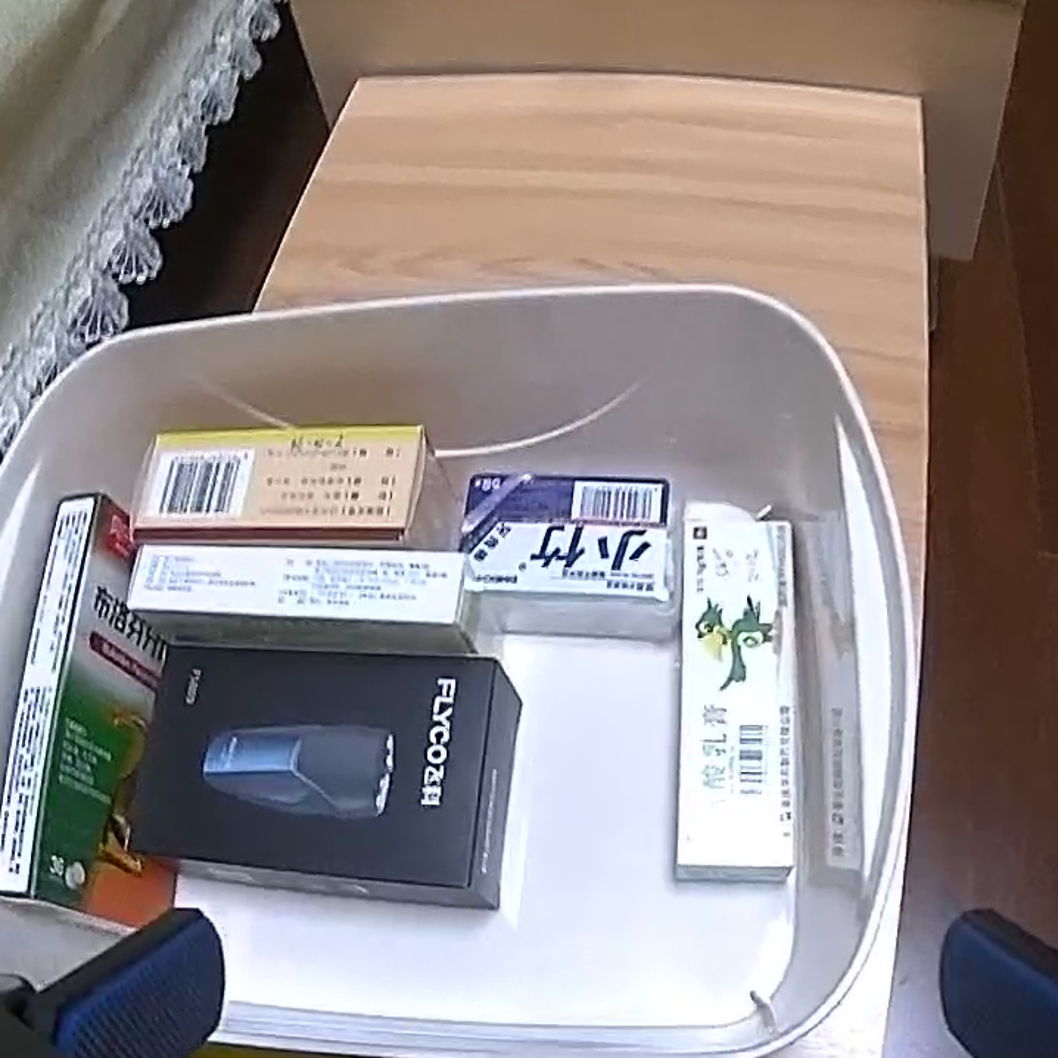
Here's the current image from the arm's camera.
Query: Of the two sideways gaps around the black FLYCO box @ (291, 768), is the gap to the left border the smaller one?
Result: yes
Query: To get the black FLYCO box @ (291, 768) out of the picture by the longest sideways route, do I slide it left or right?
Result: right
